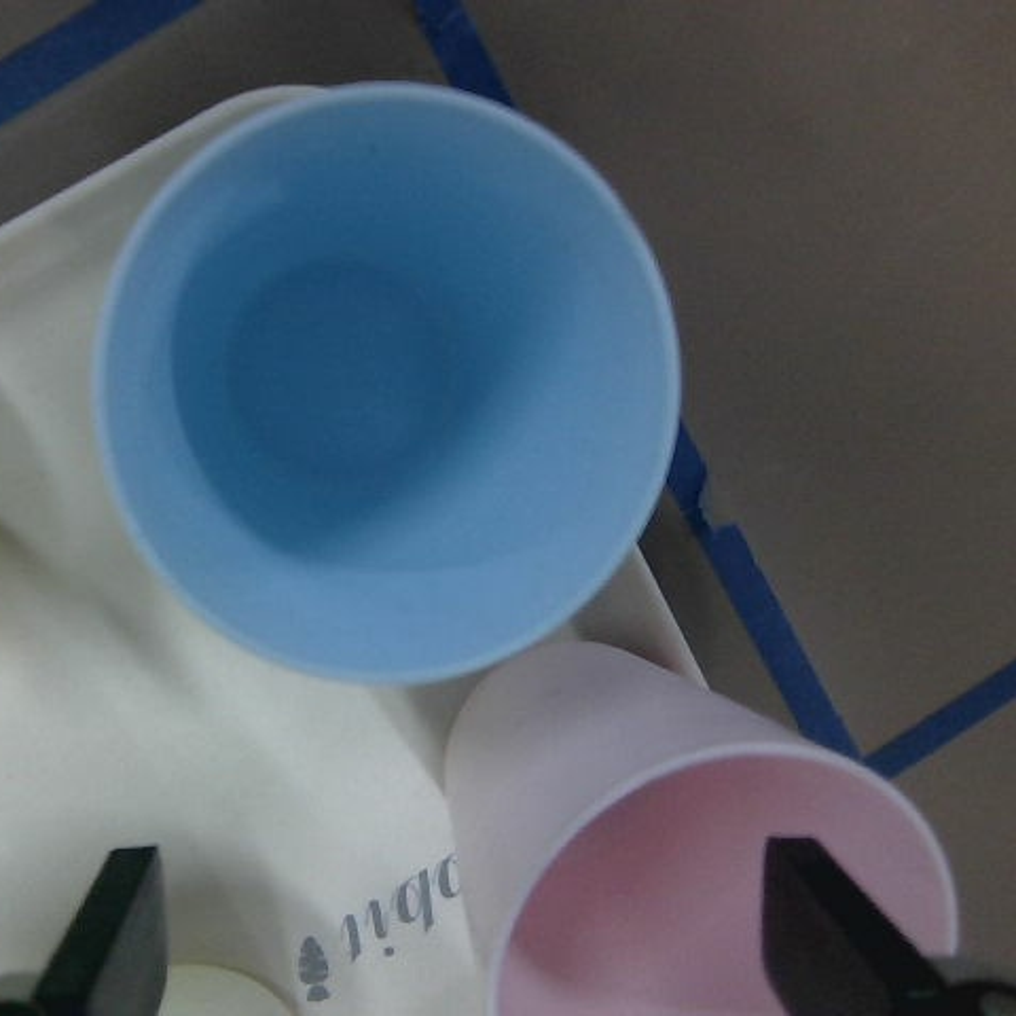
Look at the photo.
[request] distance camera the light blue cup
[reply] Its depth is about 7.9 inches.
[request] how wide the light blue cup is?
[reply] Close to 2.9 inches.
